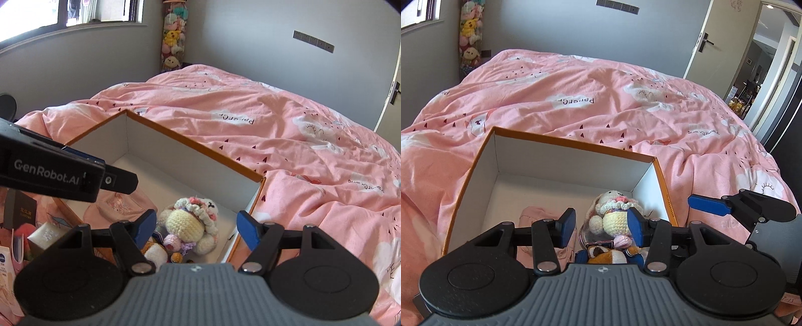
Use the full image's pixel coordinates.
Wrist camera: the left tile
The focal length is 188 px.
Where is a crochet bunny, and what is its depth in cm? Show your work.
Pixel: (188, 226)
Opposite edges: (188, 198), (188, 250)
Apparent size = 250 − 198 = 52 px
Real size ≈ 6.9 cm
Distance = focal length × real size / apparent size = 188 × 6.9 / 52 = 24.9 cm
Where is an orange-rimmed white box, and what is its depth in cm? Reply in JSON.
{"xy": [193, 148], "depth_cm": 31.9}
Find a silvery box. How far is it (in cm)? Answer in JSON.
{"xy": [47, 234], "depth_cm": 20.4}
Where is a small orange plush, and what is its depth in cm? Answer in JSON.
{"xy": [155, 253], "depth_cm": 21.8}
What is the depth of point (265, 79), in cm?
175.3
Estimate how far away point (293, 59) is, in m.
1.48
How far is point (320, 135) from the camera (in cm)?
60.3
